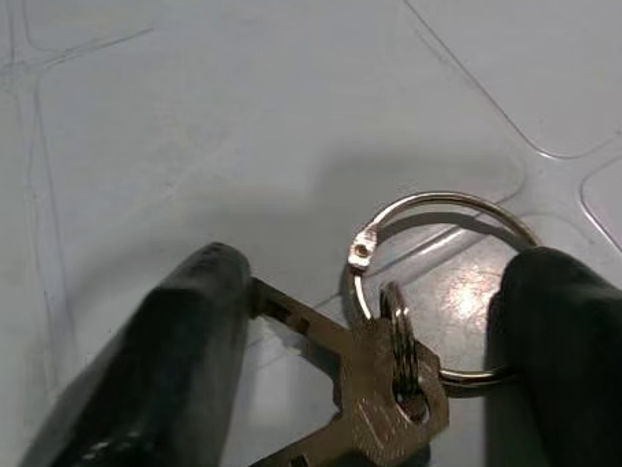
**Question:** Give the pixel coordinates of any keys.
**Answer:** 351,403

